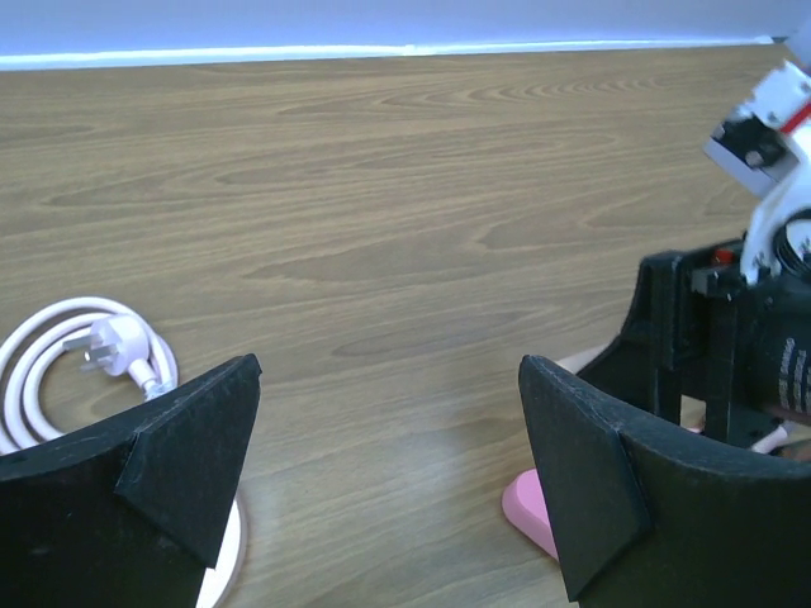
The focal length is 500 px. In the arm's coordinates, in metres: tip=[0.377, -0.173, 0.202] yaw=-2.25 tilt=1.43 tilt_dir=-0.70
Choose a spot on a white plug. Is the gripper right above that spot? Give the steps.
White plug: pixel (121, 348)
Where the gripper would land: (349, 490)
Gap right in the image ≈ -0.141 m
Gap up in the image ≈ 0.068 m
Image right, in the arm's axes = (cos(yaw), sin(yaw)) = (cos(-2.25), sin(-2.25)) = (-0.628, -0.778)
Image up, in the arm's axes = (-sin(yaw), cos(yaw)) = (0.778, -0.628)
Move = gap right * image right + gap up * image up = -0.141 * (-0.628, -0.778) + 0.068 * (0.778, -0.628) = (0.141, 0.067) m
New position = tip + move = (0.377, -0.173) + (0.141, 0.067) = (0.518, -0.106) m
Length of the move = sqrt(0.141^2 + 0.067^2) = 0.156 m
Lined up (within 0.02 m)? 0.156 >= 0.02, so no
